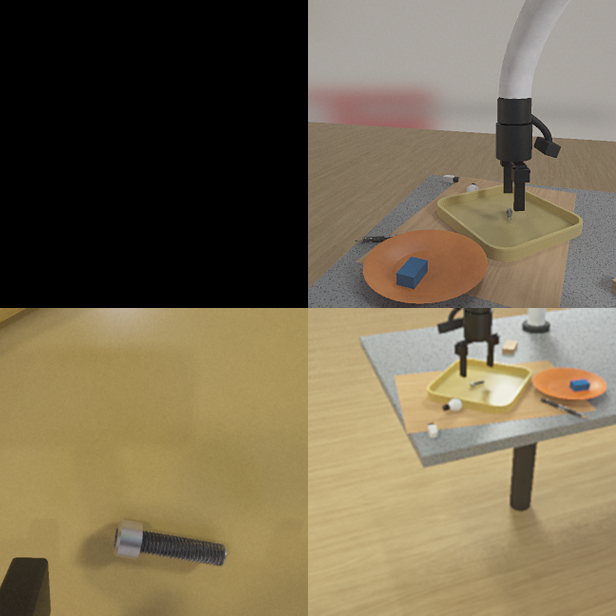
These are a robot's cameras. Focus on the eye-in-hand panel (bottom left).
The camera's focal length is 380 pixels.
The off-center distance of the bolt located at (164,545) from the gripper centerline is 0.4 centimetres to the left.
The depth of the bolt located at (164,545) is 12.6 centimetres.
